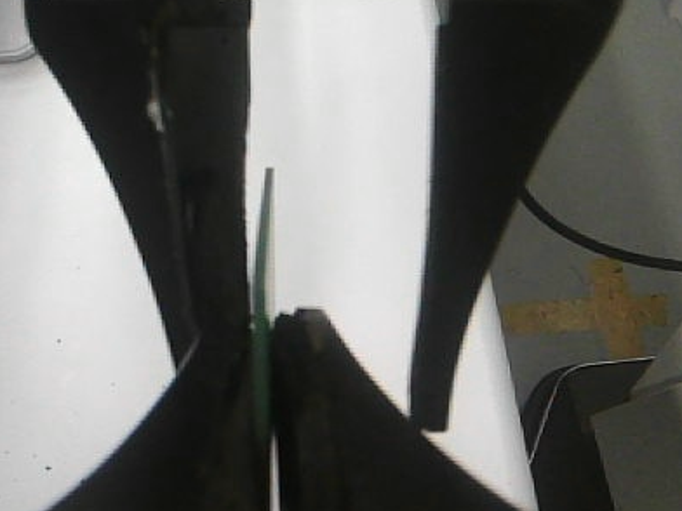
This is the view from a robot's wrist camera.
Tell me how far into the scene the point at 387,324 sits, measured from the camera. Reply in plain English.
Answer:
The point at 387,324 sits 32.6 centimetres from the camera.
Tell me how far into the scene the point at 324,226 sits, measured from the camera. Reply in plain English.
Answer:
The point at 324,226 sits 34.5 centimetres from the camera.
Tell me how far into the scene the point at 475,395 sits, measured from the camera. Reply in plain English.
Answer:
The point at 475,395 sits 31.4 centimetres from the camera.
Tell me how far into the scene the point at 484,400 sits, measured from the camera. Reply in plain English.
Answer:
The point at 484,400 sits 31.3 centimetres from the camera.
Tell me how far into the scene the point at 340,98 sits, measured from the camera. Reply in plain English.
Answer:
The point at 340,98 sits 37.2 centimetres from the camera.
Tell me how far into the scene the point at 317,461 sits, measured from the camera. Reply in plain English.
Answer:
The point at 317,461 sits 8.7 centimetres from the camera.
